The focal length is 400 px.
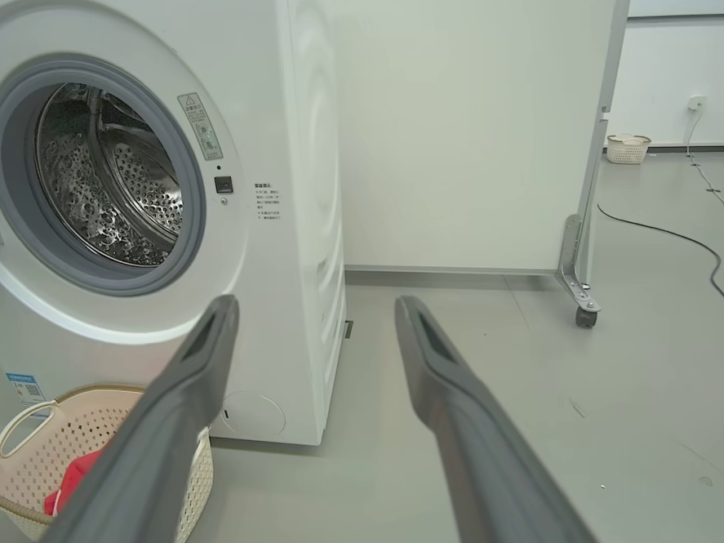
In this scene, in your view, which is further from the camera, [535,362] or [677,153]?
[677,153]

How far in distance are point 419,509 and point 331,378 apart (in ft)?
0.95

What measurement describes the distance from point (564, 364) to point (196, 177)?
0.83 meters

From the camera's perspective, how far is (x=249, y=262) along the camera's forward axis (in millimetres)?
514

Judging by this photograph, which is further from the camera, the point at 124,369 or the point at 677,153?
the point at 677,153

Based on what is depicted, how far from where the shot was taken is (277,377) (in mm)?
595

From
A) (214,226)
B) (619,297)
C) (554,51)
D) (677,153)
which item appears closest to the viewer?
(214,226)

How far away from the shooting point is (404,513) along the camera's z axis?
0.58 m

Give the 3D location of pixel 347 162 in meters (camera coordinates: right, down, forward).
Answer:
(-0.045, -0.289, 1.092)

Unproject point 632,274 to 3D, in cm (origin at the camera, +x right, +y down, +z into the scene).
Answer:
(79.9, 1.3, 131.8)

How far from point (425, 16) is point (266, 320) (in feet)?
2.62

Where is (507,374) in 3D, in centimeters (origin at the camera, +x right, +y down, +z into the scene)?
(30.1, 21.7, 88.3)

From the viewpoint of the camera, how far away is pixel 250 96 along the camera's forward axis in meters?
0.44

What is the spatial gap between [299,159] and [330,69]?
1.128 ft

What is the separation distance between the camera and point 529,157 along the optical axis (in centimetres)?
106.0

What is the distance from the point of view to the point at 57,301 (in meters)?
0.58

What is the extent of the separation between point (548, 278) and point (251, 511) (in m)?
1.09

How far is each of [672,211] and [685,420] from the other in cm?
143.0

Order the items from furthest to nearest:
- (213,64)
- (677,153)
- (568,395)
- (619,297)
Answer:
(677,153) > (619,297) > (568,395) > (213,64)

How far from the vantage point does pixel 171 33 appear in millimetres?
419

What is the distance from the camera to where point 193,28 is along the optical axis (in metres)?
0.42

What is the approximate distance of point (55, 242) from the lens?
0.58 meters

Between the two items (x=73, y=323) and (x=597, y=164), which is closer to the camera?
(x=73, y=323)
